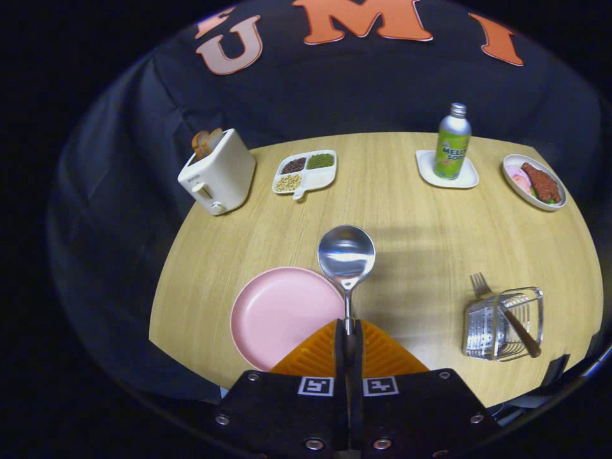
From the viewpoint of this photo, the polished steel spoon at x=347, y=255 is 14.2 centimetres away.
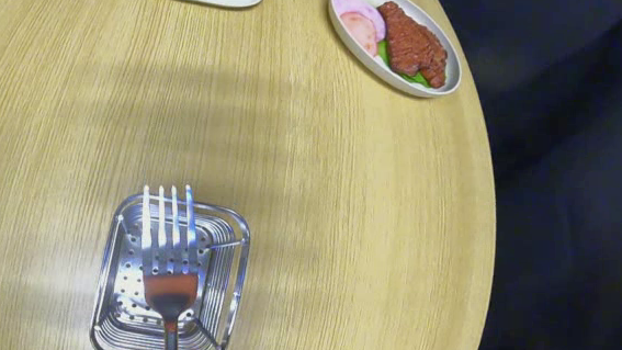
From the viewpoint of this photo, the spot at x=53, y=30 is 27.4 centimetres away.
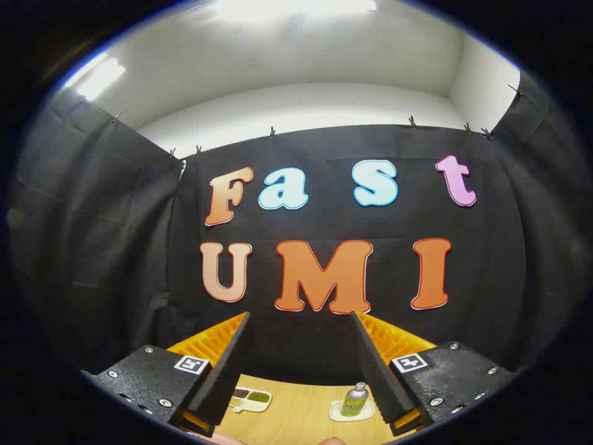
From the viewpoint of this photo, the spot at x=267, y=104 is 124.5 centimetres away.
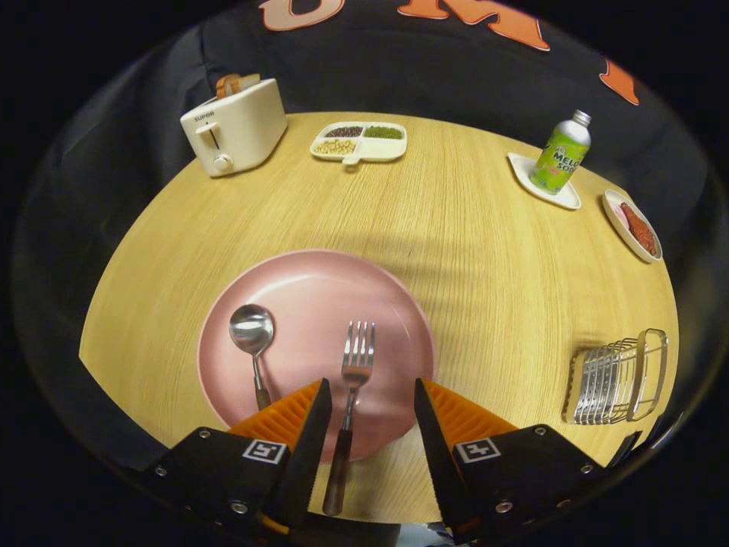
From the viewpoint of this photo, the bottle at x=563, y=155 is 24.4 centimetres away.
